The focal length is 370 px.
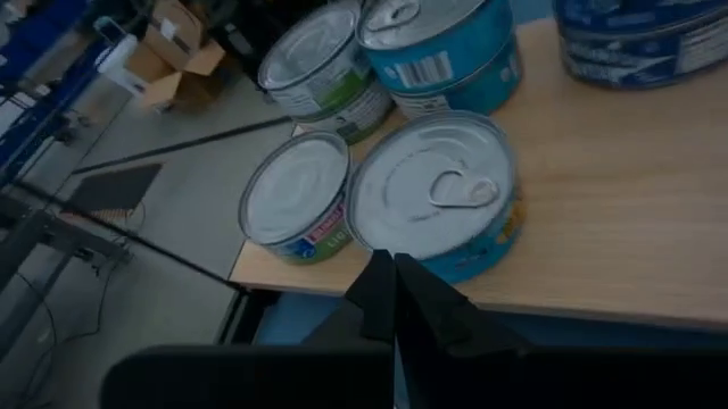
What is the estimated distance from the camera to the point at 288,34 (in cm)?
28.4

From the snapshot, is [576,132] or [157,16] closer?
[576,132]

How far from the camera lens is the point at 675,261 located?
141 millimetres

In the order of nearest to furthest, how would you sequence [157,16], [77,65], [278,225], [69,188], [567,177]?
[567,177]
[278,225]
[157,16]
[69,188]
[77,65]

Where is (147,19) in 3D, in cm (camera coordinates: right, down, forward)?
(-181.7, -156.2, 302.2)

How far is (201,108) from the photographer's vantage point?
2992 millimetres

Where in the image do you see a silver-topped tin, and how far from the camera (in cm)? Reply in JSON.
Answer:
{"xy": [438, 199], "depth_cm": 17.5}

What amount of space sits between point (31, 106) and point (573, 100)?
516.1 centimetres

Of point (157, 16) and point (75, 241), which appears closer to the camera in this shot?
point (75, 241)

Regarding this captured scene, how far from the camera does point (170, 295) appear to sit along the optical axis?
1823 mm

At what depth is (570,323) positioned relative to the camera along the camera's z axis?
165 mm

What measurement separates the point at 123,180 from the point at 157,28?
1252mm

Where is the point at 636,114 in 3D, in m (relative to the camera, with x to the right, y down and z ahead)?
(0.133, -0.046, 0.179)

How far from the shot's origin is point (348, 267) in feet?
0.719

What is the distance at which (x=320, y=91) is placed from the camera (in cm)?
23.8

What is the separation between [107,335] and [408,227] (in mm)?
2309

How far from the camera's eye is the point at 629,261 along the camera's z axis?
0.148m

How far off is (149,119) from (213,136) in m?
1.426
